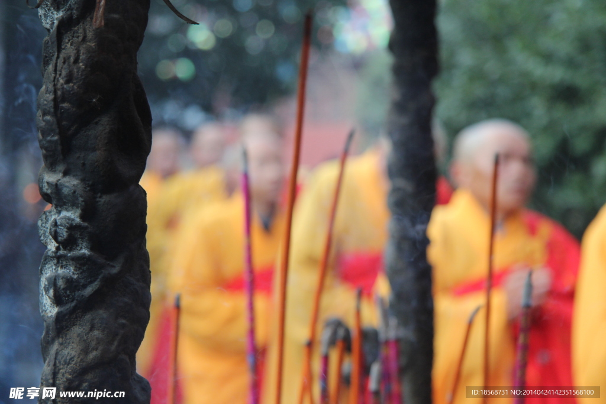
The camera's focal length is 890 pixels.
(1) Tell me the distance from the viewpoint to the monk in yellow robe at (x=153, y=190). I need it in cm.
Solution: From the lens, the monk in yellow robe at (x=153, y=190) is about 446.7 cm away.
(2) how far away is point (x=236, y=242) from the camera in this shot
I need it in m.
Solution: The z-distance from the camera to point (x=236, y=242) is 3.656 m.
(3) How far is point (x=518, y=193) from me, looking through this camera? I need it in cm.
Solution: The camera sees point (x=518, y=193) at a depth of 341.8 cm.
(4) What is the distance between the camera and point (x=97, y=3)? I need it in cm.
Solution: Relative to the camera, point (x=97, y=3) sits at a depth of 183.4 cm.
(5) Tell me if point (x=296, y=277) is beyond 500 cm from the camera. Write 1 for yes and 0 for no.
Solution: 0
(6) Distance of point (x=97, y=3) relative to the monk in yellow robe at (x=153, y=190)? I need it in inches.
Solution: The segment joining the monk in yellow robe at (x=153, y=190) and point (x=97, y=3) has a length of 105.3 in.
